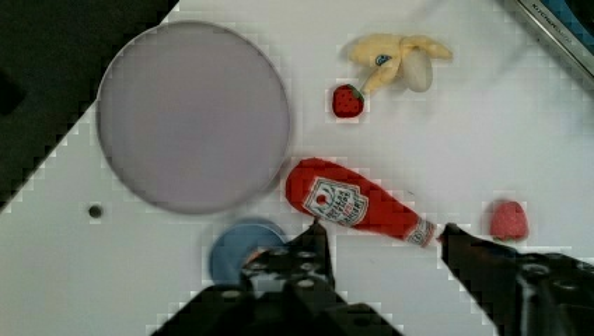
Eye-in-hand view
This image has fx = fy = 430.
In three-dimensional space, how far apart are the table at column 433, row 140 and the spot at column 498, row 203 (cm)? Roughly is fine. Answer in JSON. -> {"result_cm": 12}
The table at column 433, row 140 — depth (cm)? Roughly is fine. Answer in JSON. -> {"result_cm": 58}
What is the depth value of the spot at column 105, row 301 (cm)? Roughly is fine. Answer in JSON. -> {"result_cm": 56}
